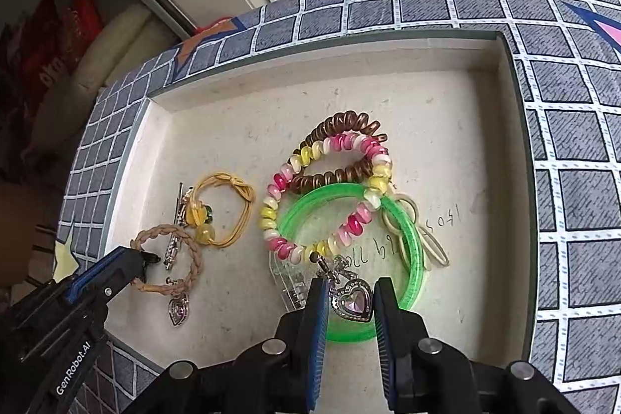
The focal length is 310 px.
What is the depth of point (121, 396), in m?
0.190
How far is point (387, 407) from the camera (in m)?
0.132
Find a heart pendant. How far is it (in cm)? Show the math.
Location: (352, 302)
Edges: (351, 279), (351, 320)
Size in the image = 320 − 279 = 41 px
Actual size ≈ 1.8 cm
Distance = focal length × actual size ÷ size in the image = 310 × 1.8 ÷ 41 = 13.6 cm
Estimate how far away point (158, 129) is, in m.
0.244
